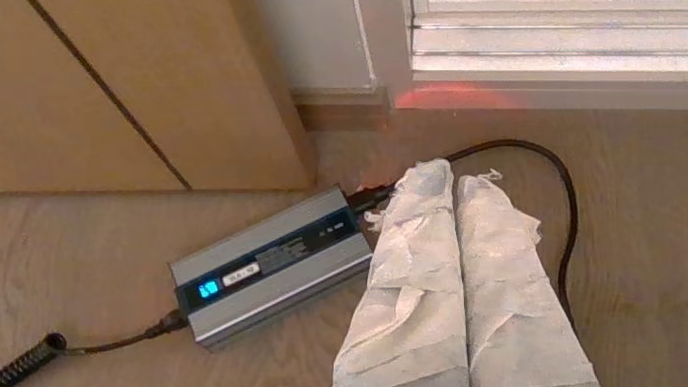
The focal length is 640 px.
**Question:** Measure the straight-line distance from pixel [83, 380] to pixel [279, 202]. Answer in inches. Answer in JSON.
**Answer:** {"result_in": 12.6}

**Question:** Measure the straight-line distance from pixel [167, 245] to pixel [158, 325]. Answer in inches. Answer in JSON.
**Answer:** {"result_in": 4.5}

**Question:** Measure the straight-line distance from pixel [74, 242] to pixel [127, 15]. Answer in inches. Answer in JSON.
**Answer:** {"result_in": 16.9}

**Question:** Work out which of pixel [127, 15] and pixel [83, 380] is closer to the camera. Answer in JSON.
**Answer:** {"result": "pixel [127, 15]"}

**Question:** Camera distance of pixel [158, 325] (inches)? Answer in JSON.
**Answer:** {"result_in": 31.0}

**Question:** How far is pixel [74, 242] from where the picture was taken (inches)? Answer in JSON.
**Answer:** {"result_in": 34.6}

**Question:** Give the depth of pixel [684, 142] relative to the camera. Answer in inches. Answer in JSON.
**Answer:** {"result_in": 31.3}

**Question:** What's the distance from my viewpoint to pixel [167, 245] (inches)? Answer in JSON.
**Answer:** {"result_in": 33.6}

